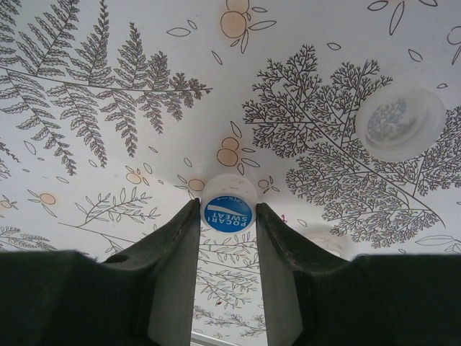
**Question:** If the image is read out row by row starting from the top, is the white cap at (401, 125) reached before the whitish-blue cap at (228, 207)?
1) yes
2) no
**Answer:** 1)

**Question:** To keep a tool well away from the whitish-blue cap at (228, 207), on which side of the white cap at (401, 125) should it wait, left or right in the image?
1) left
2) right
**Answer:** 2)

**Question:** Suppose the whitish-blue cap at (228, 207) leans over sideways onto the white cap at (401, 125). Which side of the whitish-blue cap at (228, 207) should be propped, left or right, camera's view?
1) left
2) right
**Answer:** 2)

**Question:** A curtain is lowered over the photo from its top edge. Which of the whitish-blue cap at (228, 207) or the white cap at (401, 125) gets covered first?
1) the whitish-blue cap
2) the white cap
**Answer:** 2)

